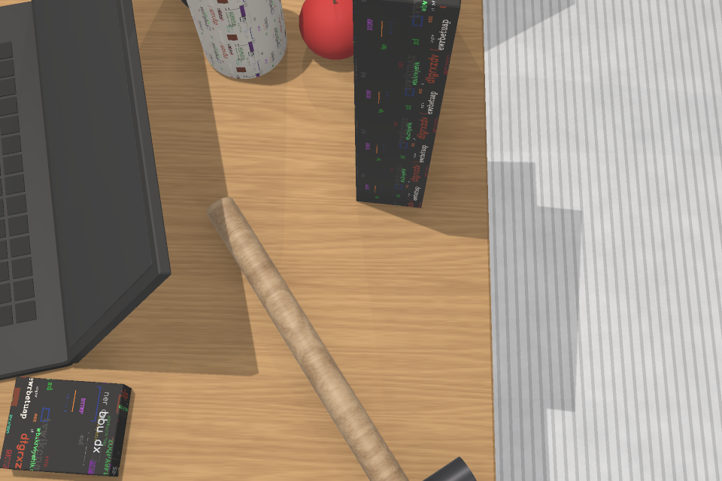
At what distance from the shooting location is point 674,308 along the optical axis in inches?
52.83

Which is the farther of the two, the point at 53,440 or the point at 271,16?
the point at 271,16

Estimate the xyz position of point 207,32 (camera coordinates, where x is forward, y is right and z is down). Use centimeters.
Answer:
(68.9, -12.8, -17.3)

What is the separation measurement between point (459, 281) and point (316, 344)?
0.134 m

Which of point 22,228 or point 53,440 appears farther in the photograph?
point 22,228

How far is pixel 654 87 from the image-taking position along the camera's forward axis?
4.812 ft

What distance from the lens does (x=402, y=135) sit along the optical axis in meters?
0.584

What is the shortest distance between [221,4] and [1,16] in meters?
0.256

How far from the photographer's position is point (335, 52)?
0.725 m

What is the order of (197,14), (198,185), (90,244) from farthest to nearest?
(198,185) > (197,14) > (90,244)

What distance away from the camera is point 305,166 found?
729mm

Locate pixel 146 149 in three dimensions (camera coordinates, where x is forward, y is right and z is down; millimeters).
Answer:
(528, -137, -58)

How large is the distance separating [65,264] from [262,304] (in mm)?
162

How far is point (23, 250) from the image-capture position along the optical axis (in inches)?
27.21

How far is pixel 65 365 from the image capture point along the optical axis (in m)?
0.667

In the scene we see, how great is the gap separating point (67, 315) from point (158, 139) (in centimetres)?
17.6

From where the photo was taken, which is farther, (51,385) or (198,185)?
(198,185)

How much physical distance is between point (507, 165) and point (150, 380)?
2.929ft

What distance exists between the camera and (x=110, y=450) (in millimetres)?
628

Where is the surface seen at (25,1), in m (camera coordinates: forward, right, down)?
(0.782, -0.316, -0.226)

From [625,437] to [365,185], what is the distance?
0.801 m

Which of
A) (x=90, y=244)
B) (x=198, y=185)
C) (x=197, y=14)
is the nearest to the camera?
(x=90, y=244)

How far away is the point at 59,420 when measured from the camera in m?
0.635
